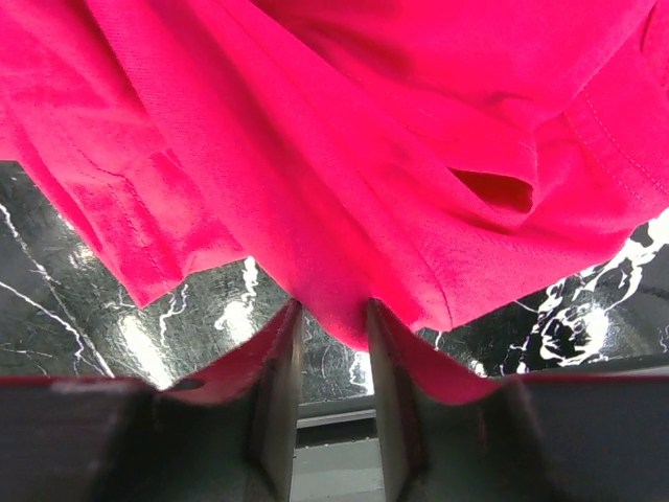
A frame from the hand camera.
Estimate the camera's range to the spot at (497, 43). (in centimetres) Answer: 11.9 centimetres.
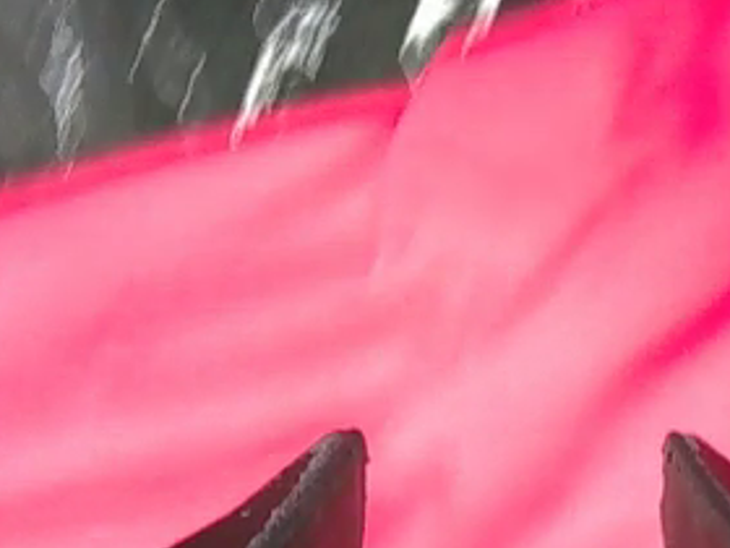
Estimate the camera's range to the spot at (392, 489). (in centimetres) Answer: 34.3 centimetres.
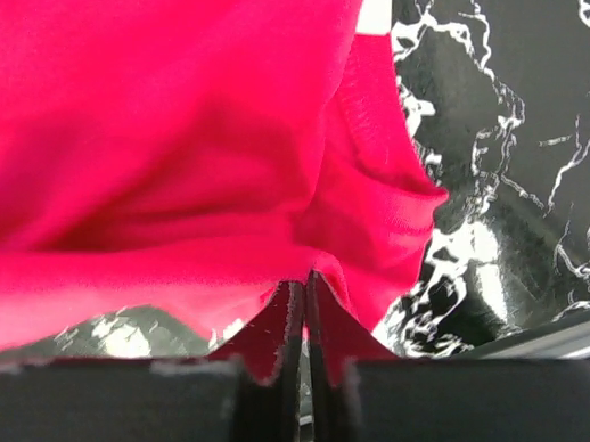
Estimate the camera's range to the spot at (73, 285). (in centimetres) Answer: 17.7 centimetres.
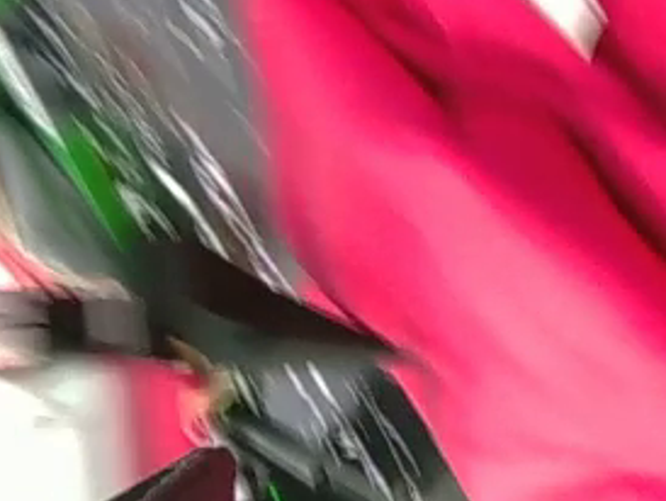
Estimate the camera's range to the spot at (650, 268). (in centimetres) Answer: 19.5 centimetres.
